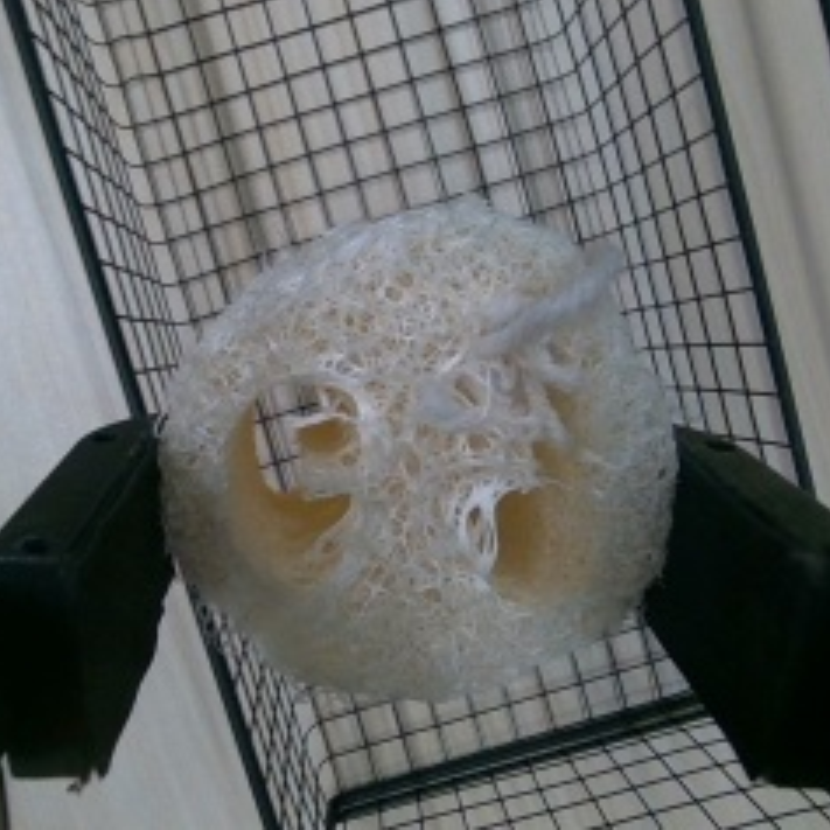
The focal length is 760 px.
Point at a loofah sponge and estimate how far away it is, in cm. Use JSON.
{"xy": [453, 551], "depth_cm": 7.5}
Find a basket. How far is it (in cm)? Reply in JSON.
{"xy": [260, 117], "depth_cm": 24.6}
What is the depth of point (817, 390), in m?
0.252
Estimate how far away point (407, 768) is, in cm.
26.7
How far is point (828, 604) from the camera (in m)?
0.064
